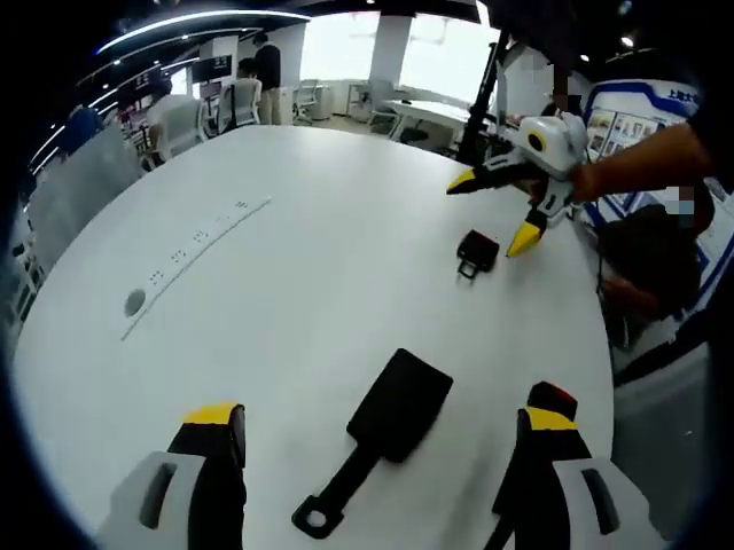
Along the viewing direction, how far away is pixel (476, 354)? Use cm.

21.1

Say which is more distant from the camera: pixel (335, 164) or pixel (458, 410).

pixel (335, 164)

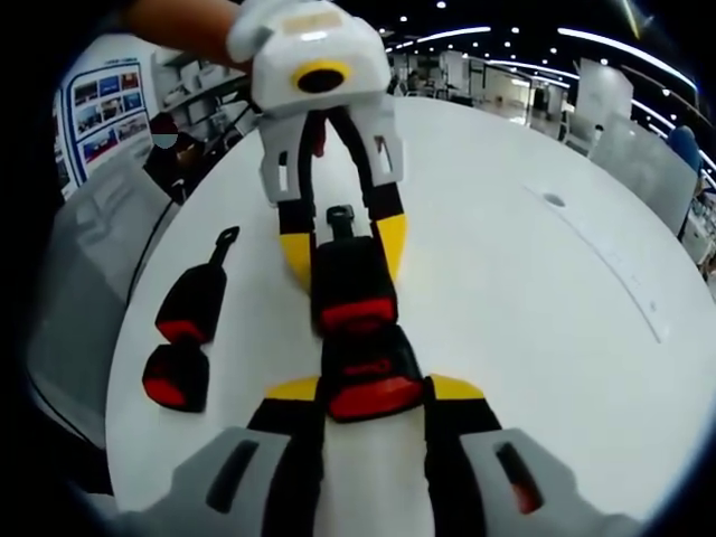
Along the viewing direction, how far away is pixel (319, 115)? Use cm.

13.4

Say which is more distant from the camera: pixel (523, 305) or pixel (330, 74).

pixel (523, 305)

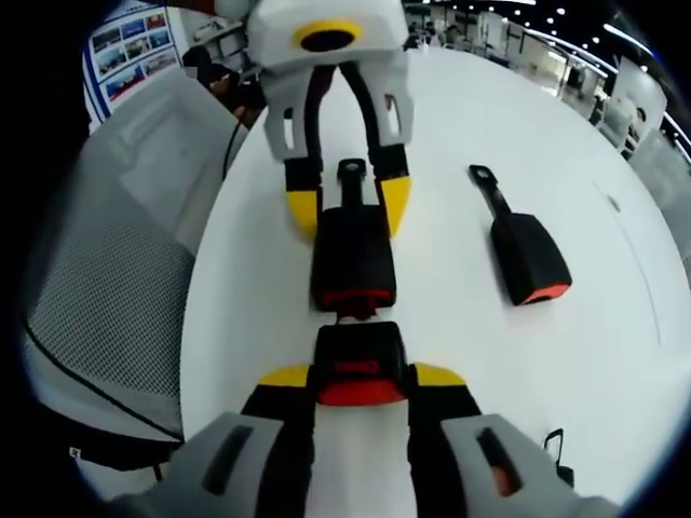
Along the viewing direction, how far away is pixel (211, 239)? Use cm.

19.5

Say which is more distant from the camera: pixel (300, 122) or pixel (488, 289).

pixel (488, 289)

